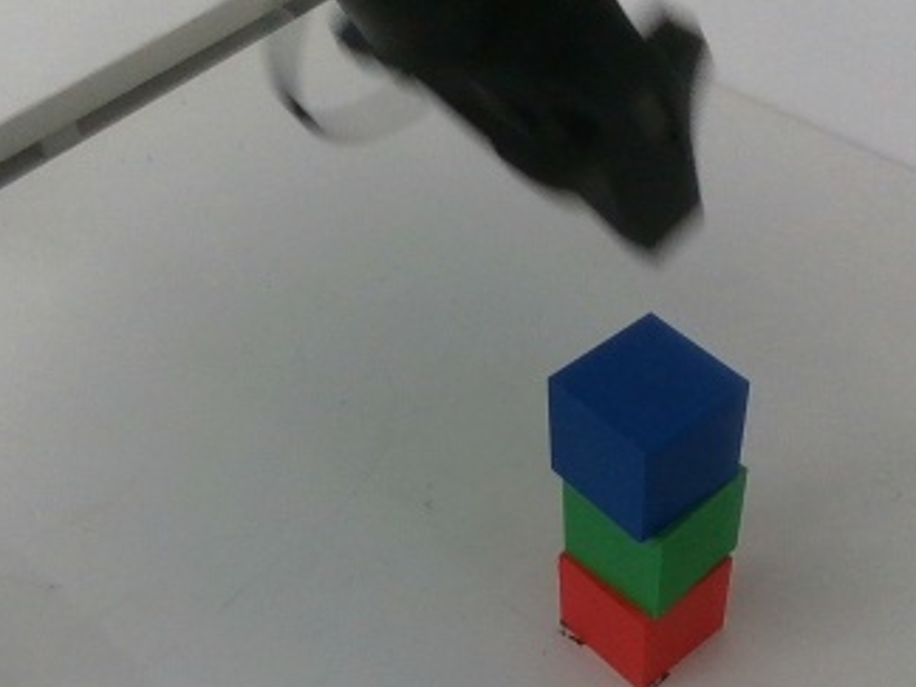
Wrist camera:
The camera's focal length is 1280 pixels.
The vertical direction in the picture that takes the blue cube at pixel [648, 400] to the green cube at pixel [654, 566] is down.
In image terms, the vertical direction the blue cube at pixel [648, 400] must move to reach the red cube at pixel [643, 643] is down.
